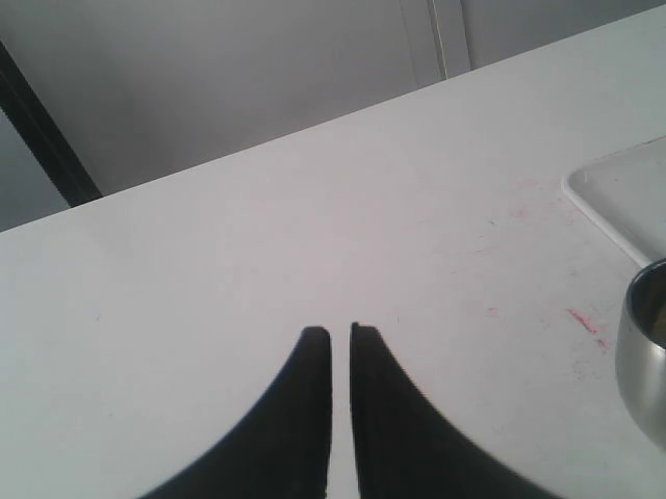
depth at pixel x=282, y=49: 85.7 cm.
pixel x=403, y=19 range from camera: 84.6 cm.
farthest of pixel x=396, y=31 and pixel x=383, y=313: Pixel x=396, y=31.
